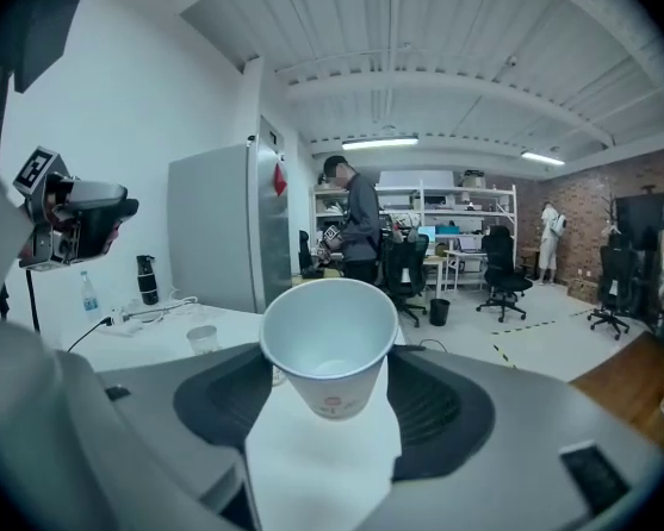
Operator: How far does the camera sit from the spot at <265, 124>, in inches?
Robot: 52.0
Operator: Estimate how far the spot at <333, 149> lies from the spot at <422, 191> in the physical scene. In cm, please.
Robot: 191.3
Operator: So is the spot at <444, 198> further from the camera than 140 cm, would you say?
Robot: yes
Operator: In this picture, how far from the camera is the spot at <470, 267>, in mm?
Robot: 3789
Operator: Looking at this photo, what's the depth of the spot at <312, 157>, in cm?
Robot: 349.2
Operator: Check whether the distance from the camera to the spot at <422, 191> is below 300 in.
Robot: yes
